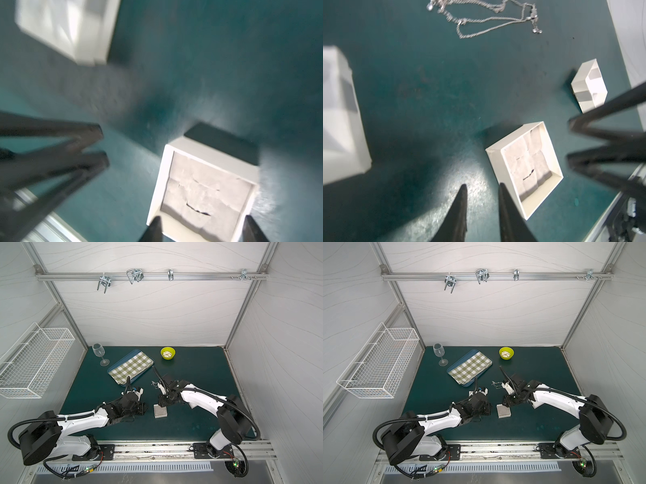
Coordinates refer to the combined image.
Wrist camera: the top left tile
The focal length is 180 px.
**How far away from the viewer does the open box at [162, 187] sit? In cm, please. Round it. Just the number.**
16

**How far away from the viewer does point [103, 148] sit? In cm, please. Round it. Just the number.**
22

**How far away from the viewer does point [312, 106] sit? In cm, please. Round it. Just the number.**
11

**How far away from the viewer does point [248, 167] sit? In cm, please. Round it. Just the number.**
13

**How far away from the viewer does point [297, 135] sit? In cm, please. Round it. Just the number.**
12

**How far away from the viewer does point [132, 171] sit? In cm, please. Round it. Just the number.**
20

